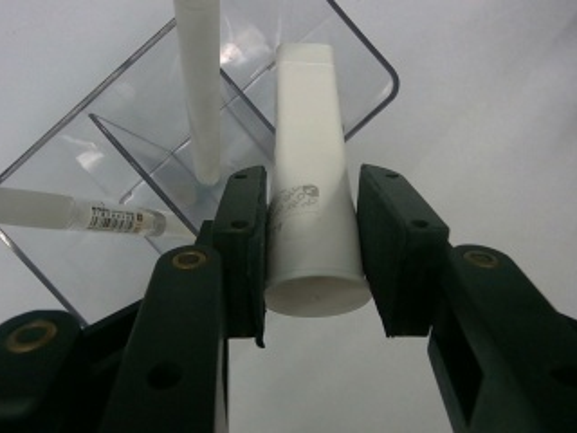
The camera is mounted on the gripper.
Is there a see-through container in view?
Yes, a clear one.
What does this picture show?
Your dark gripper is holding a white tube-like object above a white surface, with a clear divided container and other whitish tube-like objects nearby.
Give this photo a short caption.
Gripper holding a white tube
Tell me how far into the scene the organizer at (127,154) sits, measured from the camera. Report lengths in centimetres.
approximately 20.8 cm
